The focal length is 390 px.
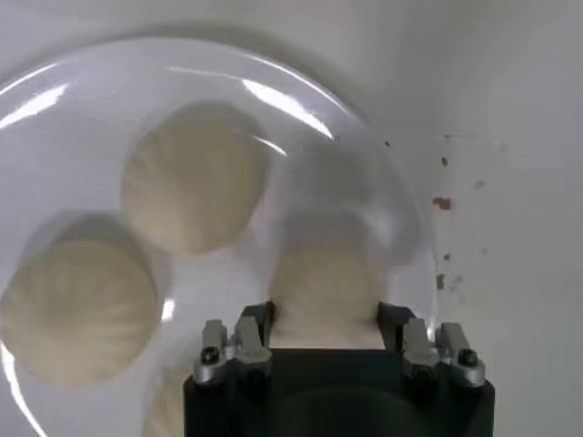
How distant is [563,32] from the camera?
281 millimetres

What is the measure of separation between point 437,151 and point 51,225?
0.840 feet

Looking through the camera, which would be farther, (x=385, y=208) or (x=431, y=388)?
(x=385, y=208)

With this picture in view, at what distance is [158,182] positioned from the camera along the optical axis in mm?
228

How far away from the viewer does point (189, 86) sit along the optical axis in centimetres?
23.4

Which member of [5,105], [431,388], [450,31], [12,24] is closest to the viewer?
[431,388]

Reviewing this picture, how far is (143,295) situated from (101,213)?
0.190 ft

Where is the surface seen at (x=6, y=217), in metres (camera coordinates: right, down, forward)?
(-0.166, 0.000, 0.232)

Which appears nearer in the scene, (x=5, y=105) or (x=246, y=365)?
(x=246, y=365)

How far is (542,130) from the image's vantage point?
0.920ft

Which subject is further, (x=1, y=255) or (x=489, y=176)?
(x=489, y=176)

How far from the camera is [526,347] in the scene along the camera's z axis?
282 mm

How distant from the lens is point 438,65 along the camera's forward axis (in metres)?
0.272

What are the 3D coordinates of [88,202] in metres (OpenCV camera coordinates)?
(-0.124, -0.010, 0.242)

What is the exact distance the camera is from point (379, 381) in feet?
0.475

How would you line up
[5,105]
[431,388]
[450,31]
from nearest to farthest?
[431,388], [5,105], [450,31]

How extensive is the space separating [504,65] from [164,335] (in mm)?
302

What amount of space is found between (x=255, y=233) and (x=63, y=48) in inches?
6.50

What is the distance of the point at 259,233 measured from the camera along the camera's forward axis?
0.841 feet

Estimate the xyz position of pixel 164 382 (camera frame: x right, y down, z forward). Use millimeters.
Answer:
(-80, 104, 247)

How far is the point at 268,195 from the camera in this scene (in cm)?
25.5

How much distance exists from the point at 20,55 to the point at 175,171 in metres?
0.123

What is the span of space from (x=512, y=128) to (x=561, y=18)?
0.303 ft
